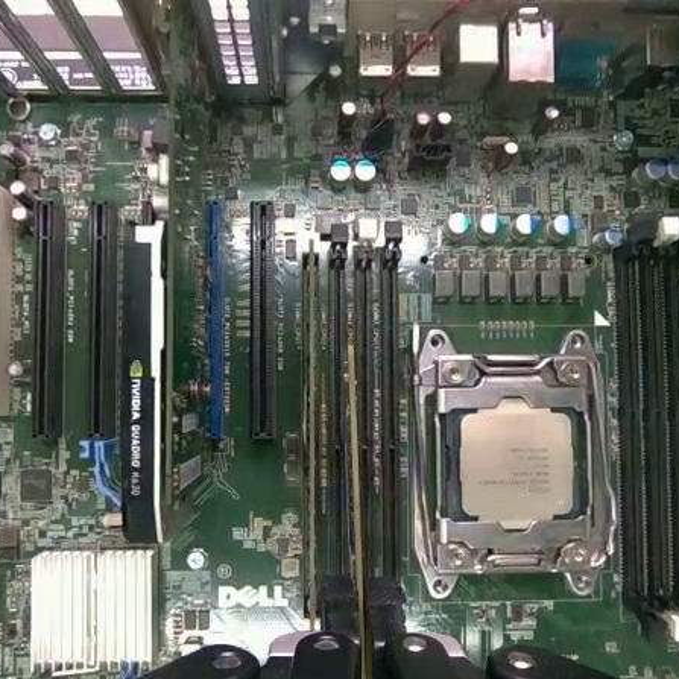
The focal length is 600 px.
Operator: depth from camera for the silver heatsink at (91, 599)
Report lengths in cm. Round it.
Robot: approximately 22cm
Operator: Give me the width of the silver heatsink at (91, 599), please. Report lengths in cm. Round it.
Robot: approximately 4cm
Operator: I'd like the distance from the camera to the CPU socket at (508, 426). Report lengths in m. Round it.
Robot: approximately 0.23m
